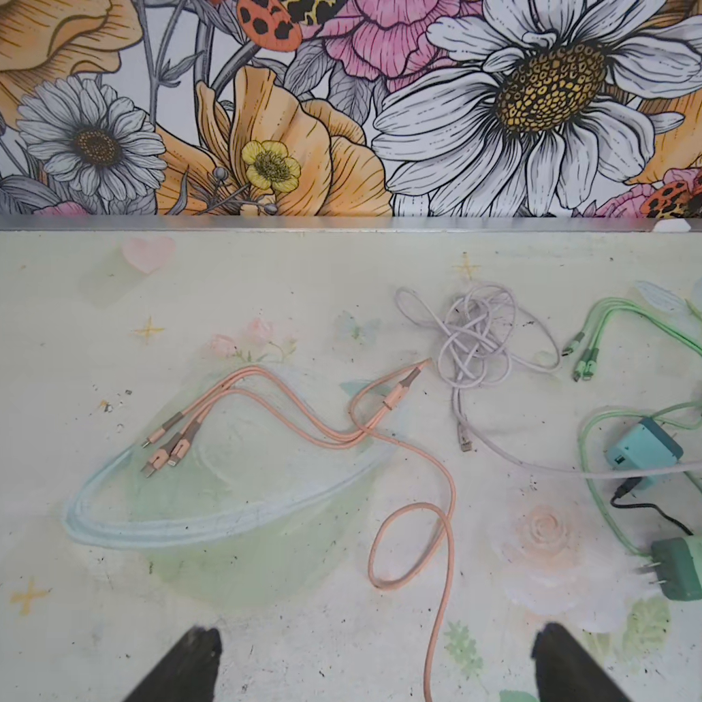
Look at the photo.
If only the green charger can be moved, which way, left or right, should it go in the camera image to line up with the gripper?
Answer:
left
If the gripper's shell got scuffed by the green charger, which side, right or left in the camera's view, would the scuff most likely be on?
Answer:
right
